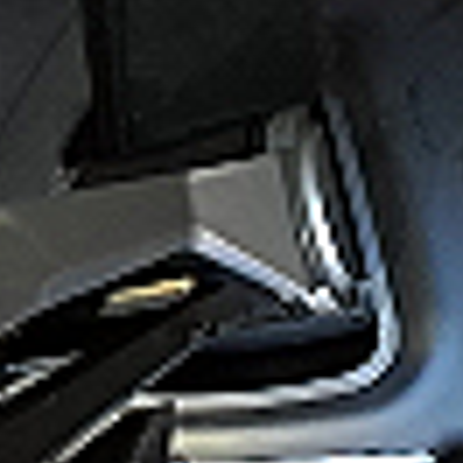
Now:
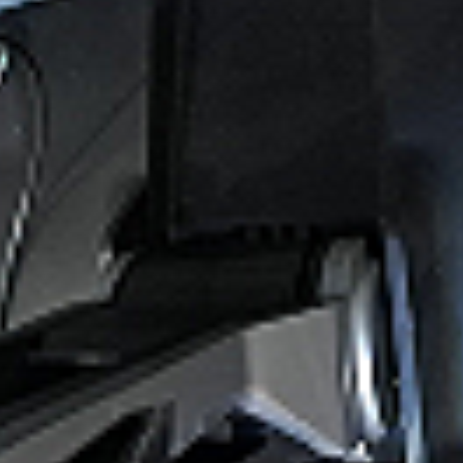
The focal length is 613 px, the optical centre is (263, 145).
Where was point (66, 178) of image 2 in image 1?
[13, 116]
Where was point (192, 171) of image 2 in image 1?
[137, 87]
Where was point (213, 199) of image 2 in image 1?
[162, 110]
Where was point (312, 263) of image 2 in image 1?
[255, 131]
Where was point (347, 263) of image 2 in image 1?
[290, 124]
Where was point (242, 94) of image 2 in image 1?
[174, 4]
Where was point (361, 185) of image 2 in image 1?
[301, 68]
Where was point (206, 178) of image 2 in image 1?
[152, 91]
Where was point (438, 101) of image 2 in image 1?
out of view
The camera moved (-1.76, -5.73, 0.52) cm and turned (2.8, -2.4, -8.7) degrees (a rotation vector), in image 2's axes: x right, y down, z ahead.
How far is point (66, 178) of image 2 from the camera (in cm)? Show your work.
In image 1: (13, 116)
Lens distortion: small
Corrected for the turn = (13, 116) rotated by (-2.8, 2.4, 8.7) degrees = (48, 111)
Disparity in y = 111 − 178 = -67 px
Pixels from centre = 111 − 145 = -34 px
Depth = (focal length × move down − pixels from centre × move ahead) / disparity = (613 × (-5.73) − (-34) × 0.52) / (-67) = (-3512.49 − (-17.68)) / (-67) = -3494.81 / (-67) = 52.2 cm
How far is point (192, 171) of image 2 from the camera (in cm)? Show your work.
In image 1: (137, 87)
Lens distortion: small
Corrected for the turn = (137, 87) rotated by (-2.8, 2.4, 8.7) degrees = (172, 101)
Disparity in y = 101 − 171 = -70 px
Pixels from centre = 101 − 145 = -44 px
Depth = (focal length × move down − pixels from centre × move ahead) / disparity = (613 × (-5.73) − (-44) × 0.52) / (-70) = (-3512.49 − (-22.88)) / (-70) = -3489.61 / (-70) = 49.9 cm
